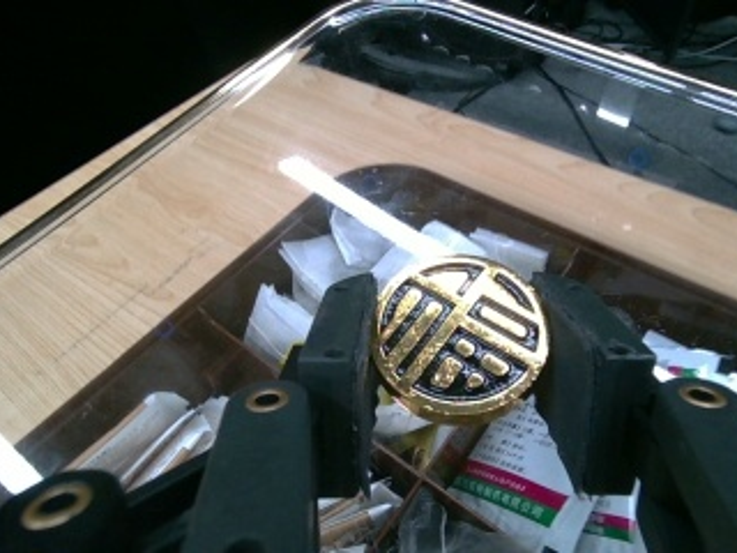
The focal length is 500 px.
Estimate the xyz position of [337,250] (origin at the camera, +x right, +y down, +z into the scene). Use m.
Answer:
(-0.015, -0.014, 0.261)

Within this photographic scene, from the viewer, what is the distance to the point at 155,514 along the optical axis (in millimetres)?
63

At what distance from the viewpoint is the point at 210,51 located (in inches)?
51.25

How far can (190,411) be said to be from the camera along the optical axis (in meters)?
0.216

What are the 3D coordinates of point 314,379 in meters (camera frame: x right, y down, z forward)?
(-0.008, 0.015, 0.072)

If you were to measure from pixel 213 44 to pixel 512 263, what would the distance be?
4.241 ft

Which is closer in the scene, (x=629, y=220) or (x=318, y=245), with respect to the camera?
(x=318, y=245)

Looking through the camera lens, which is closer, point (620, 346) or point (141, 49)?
point (620, 346)

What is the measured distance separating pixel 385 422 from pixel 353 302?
0.118 m

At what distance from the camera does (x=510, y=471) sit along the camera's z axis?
0.617 feet

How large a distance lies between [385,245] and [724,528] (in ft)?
0.717

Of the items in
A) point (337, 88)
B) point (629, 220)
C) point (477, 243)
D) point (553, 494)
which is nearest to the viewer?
point (553, 494)

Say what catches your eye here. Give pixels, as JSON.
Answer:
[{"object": "round disc", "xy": [459, 337]}]

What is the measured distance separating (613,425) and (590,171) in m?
0.305

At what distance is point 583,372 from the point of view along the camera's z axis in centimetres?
7.3

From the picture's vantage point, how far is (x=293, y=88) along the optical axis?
1.466ft

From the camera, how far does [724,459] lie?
53mm

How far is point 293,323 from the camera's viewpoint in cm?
22.9
